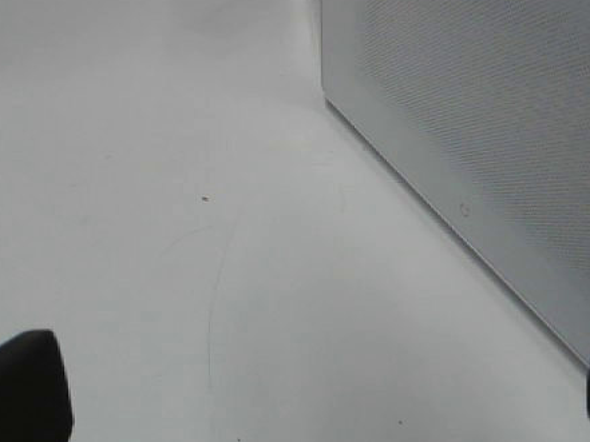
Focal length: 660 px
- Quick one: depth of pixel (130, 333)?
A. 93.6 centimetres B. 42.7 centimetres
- B.
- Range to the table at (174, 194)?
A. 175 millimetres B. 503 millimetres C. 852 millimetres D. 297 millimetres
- B.
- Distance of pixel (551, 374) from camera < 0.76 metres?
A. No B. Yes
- B.
